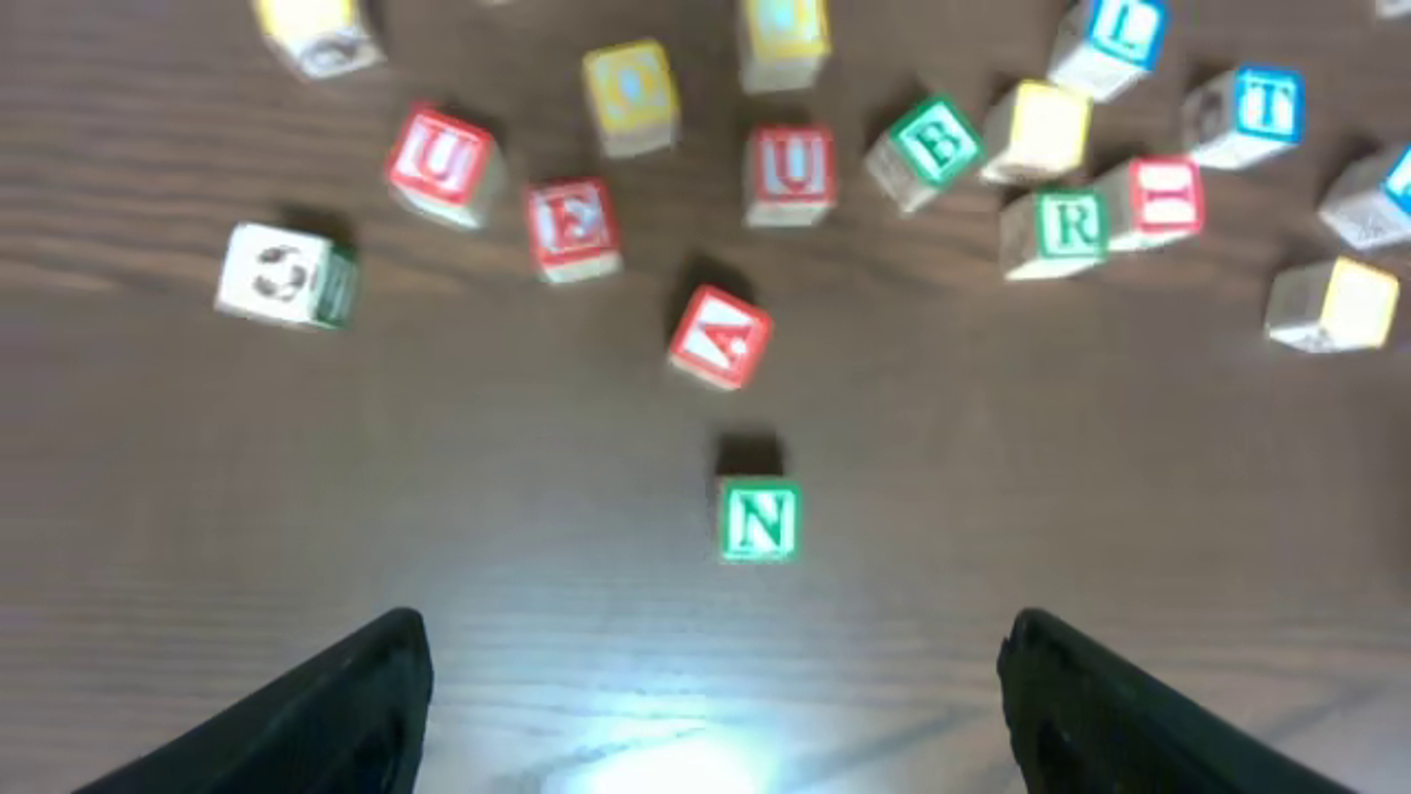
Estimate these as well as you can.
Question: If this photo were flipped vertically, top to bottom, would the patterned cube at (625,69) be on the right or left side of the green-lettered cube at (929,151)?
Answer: left

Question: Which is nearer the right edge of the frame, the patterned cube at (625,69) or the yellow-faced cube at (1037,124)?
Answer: the yellow-faced cube

